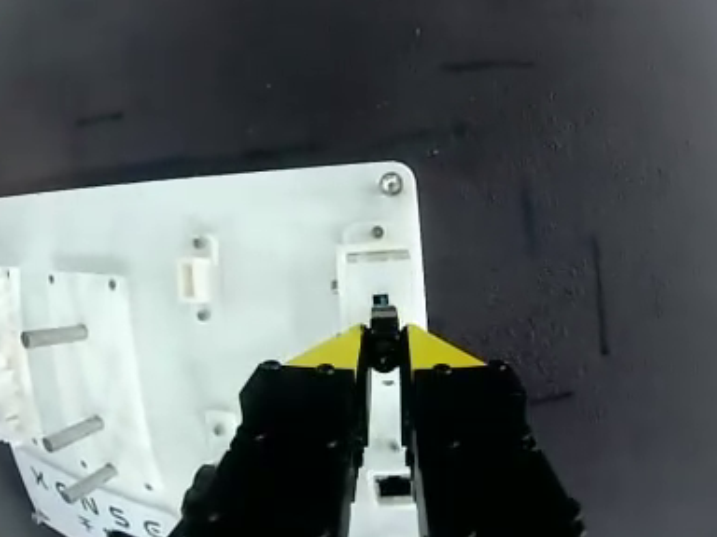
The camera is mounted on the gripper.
From the viewpoint of this photo, the small black USB connector at (381, 321) is 11.6 cm away.
Seen from the camera, point (555, 62) lies at a depth of 15.7 cm.
The distance from the camera to point (323, 358) is 9.3 cm.
Depth-wise, of point (96, 92) and the white socket block at (381, 258), the nearer is the white socket block at (381, 258).
Seen from the camera, point (331, 49) lies at a depth of 16.7 cm.
